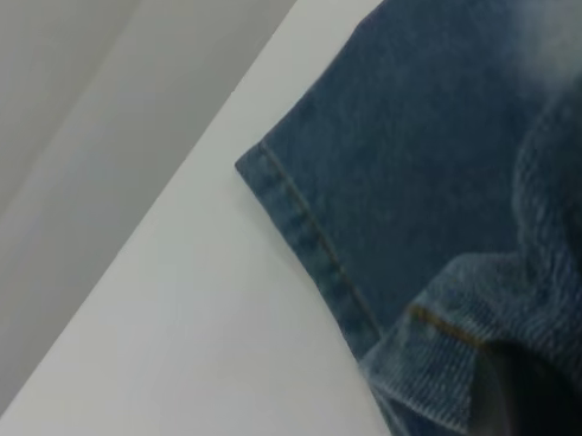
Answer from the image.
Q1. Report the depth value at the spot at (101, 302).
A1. The spot at (101, 302) sits 37.3 cm from the camera.

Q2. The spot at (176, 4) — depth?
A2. The range from the camera to the spot at (176, 4) is 38.0 cm.

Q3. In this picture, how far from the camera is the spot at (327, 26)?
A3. The picture puts the spot at (327, 26) at a depth of 35.3 cm.

